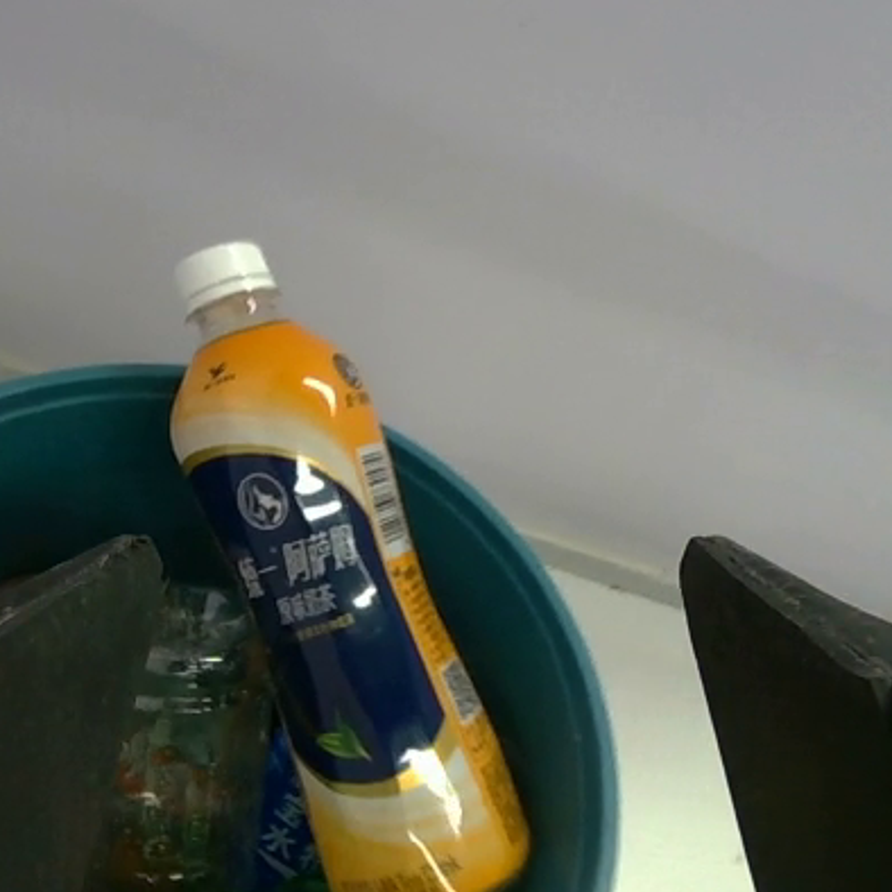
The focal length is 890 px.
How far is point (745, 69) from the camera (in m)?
0.462
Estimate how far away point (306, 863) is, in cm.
30.4
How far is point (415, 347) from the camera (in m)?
0.609
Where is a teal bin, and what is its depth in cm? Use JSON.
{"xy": [16, 476], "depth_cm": 29.9}
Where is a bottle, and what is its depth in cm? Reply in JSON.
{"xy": [417, 827], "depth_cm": 25.6}
